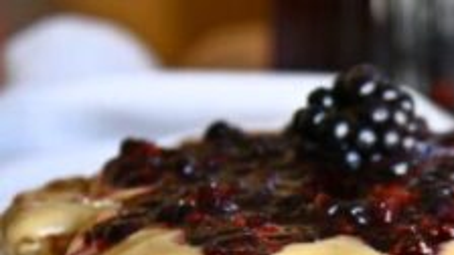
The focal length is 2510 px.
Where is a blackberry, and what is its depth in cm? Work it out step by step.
Location: (361, 124)
Edges: (294, 114), (426, 132)
Apparent span = √((426 − 294)² + (132 − 114)²) = 133 px
Physical span ≈ 2.4 cm
Depth = focal length × physical span ÷ apparent span = 2510 × 2.4 ÷ 133 = 45.3 cm
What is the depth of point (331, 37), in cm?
67.4
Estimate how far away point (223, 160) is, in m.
0.464
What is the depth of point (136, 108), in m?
0.620
